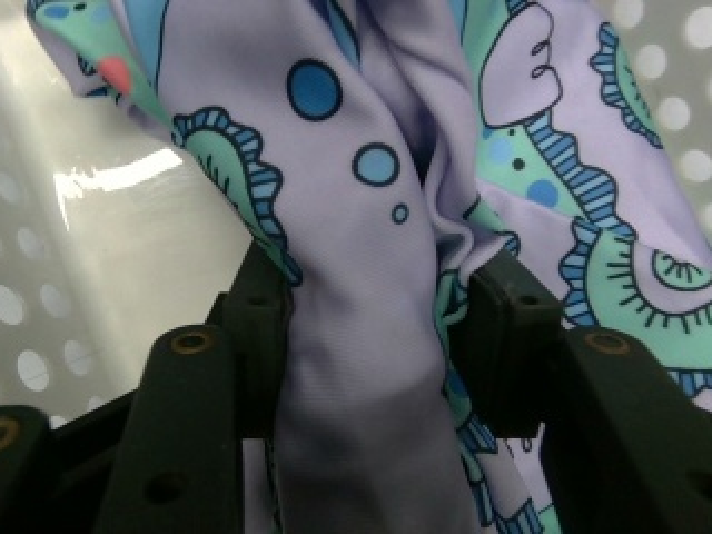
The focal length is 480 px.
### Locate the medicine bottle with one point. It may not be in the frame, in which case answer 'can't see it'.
can't see it

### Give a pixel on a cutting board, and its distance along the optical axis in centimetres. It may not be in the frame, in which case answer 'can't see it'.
can't see it

### From where this photo was taken, how far away is the spot at pixel (557, 261)? Measure in centimetres.
11.3 cm

